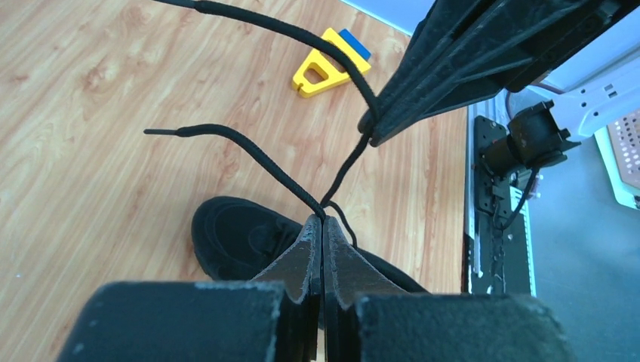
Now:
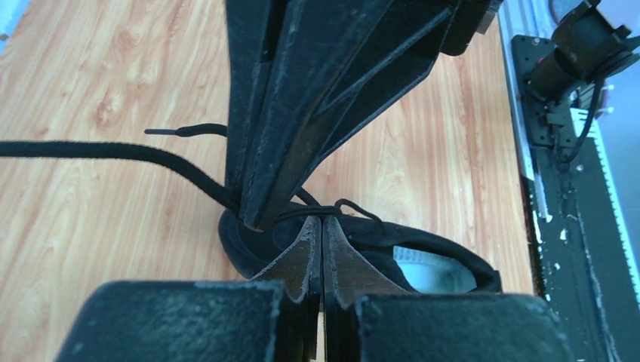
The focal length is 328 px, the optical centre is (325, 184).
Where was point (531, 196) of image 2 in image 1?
[470, 252]
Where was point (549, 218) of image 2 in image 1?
[481, 274]
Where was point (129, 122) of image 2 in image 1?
[119, 94]
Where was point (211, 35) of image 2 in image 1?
[221, 37]
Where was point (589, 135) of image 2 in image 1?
[521, 211]
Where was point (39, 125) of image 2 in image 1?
[19, 71]
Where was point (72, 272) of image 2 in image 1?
[16, 231]
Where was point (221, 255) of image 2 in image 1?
[185, 246]
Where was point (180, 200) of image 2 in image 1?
[155, 183]
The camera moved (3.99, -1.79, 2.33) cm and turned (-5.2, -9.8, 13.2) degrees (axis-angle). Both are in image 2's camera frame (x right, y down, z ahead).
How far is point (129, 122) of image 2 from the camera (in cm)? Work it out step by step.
Same point in image 1: (119, 94)
Lens distortion: small
With the camera's turn undone = (119, 94) rotated by (5.2, 9.8, -13.2) degrees = (170, 112)
Parallax in x = 170 − 129 = 41 px
Pixels from centre = 170 − 325 = -155 px
Depth = (focal length × move right − pixels from centre × move ahead) / parallax = (328 × 3.99 − (-155) × 2.33) / 41 = (1308.72 − (-361.15)) / 41 = 1669.87 / 41 = 40.7 cm
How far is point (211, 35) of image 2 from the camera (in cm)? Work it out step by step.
Same point in image 1: (221, 37)
Lens distortion: small
With the camera's turn undone = (221, 37) rotated by (5.2, 9.8, -13.2) degrees = (243, 30)
Parallax in x = 243 − 211 = 32 px
Pixels from centre = 243 − 325 = -82 px
Depth = (focal length × move right − pixels from centre × move ahead) / parallax = (328 × 3.99 − (-82) × 2.33) / 32 = (1308.72 − (-191.06)) / 32 = 1499.78 / 32 = 46.9 cm
